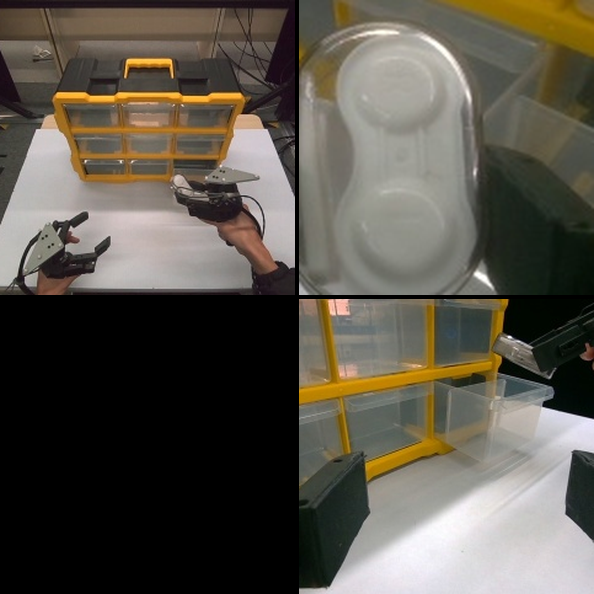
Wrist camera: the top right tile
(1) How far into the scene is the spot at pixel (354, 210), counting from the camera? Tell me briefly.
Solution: It's 0.081 meters away.
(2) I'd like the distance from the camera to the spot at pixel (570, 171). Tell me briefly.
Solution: It's 0.199 meters away.
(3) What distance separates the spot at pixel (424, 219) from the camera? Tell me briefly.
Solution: Around 0.082 meters.
